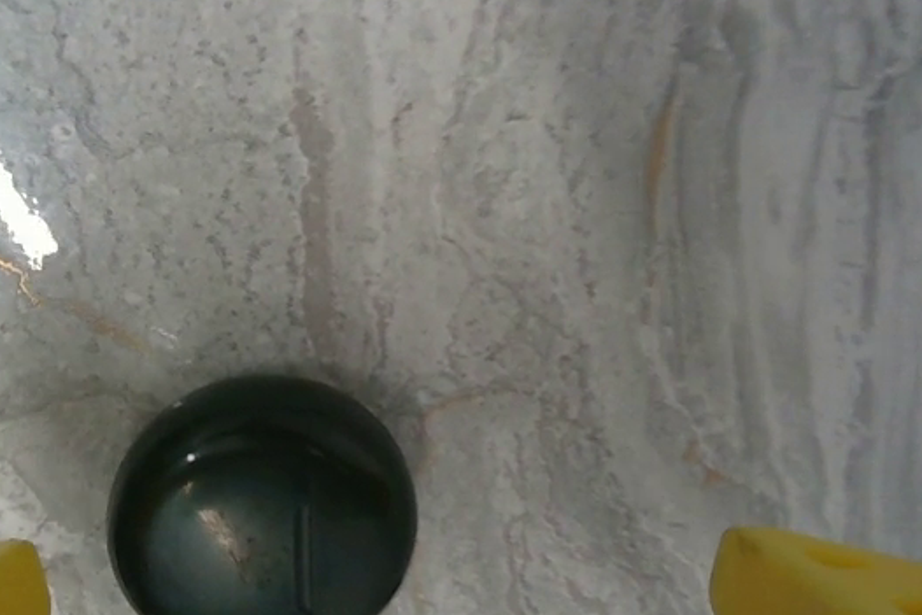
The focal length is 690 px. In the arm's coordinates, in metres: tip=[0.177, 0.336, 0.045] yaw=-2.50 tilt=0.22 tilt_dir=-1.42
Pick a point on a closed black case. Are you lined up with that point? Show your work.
Closed black case: at (260, 517)
Going straight down, the gripper lands at: (368, 507)
Error right in the image ~ -0.017 m
Error up in the image ~ 0.000 m
Image right, in the arm's axes = (cos(yaw), sin(yaw)) = (cos(-2.50), sin(-2.50)) = (-0.801, -0.598)
Image up, in the arm's axes = (-sin(yaw), cos(yaw)) = (0.598, -0.801)
Move = error right * image right + error up * image up = -0.017 * (-0.801, -0.598) + 0.000 * (0.598, -0.801) = (0.014, 0.010) m
Target = tip + move = (0.177, 0.336) + (0.014, 0.010) = (0.191, 0.346) m
Distance to move = sqrt(0.014**2 + 0.010**2) = 0.017 m
Lined up (within 0.02 m)? 0.017 < 0.02, so yes
